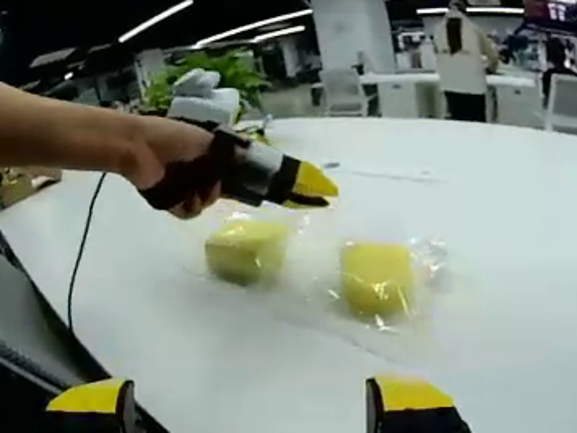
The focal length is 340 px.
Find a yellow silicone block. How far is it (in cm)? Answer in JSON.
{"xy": [247, 246], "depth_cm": 39.2}
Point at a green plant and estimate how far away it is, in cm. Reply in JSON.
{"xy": [239, 75], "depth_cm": 93.7}
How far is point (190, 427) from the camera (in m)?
0.234
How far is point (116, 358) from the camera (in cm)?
32.0
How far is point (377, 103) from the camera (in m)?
3.109
